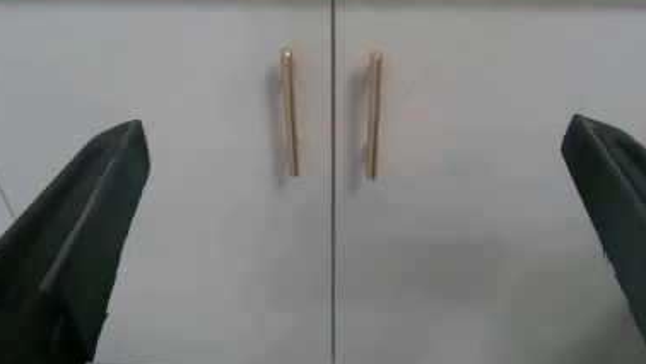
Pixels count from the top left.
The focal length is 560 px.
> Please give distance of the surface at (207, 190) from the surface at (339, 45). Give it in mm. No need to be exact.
The surface at (207, 190) and the surface at (339, 45) sit about 253 millimeters from each other.
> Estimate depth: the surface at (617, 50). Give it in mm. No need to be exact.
The distance from the camera to the surface at (617, 50) comes out to 521 millimeters.
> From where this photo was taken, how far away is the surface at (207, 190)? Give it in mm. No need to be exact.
The surface at (207, 190) lies at roughly 675 millimeters from the camera.
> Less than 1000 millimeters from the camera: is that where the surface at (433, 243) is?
yes
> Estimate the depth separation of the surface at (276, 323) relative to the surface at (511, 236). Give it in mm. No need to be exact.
The range offset of the surface at (276, 323) beyond the surface at (511, 236) is 162 millimeters.
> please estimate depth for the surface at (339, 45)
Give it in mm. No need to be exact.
The camera depth at the surface at (339, 45) is 533 millimeters.
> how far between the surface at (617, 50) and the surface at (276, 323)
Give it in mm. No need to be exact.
distance from the surface at (617, 50) to the surface at (276, 323) is roughly 598 millimeters
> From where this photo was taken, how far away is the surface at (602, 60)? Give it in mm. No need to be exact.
Along the camera's viewing axis, the surface at (602, 60) is 529 millimeters out.
